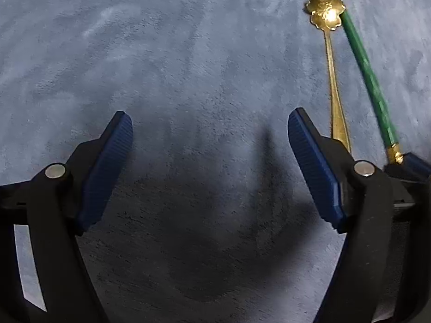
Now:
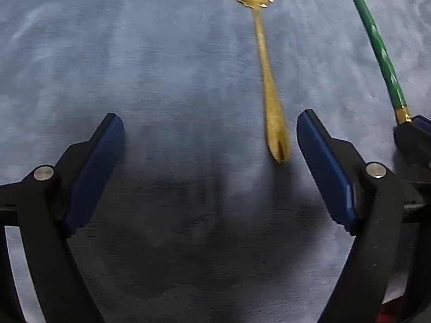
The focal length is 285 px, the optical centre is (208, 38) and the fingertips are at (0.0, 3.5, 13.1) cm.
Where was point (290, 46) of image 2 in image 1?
[354, 70]
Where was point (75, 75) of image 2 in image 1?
[154, 80]
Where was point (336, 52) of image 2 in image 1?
[391, 78]
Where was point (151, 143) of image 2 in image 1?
[227, 152]
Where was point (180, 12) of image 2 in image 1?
[259, 28]
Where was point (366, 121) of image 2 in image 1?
[411, 143]
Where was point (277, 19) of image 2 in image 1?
[344, 43]
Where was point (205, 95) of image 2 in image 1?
[281, 110]
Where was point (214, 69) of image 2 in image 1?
[289, 85]
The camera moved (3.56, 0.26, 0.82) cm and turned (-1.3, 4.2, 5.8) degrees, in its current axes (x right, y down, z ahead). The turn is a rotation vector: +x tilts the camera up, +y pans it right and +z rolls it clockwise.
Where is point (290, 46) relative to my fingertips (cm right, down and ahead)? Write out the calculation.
In image 1: (354, 70)
Lens distortion: too large to triangulate
Depth by eye: about 17.0 cm
Right of the camera: about 5.1 cm
Down from the camera: about 0.5 cm
From the fingertips = (right, down, depth) - fingertips = (5.1, 0.5, 17.0) - (0.0, 3.5, 13.1) = (5.1, -3.0, 3.9) cm
Would the fingertips close on that exact spot? no
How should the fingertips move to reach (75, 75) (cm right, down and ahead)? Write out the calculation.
In image 1: (154, 80)
Lens distortion: too large to triangulate
Depth by eye: about 14.9 cm
Right of the camera: about -7.5 cm
Down from the camera: about 2.1 cm
From the fingertips = (right, down, depth) - fingertips = (-7.5, 2.1, 14.9) - (0.0, 3.5, 13.1) = (-7.5, -1.4, 1.8) cm
Would the fingertips close on that exact spot? no
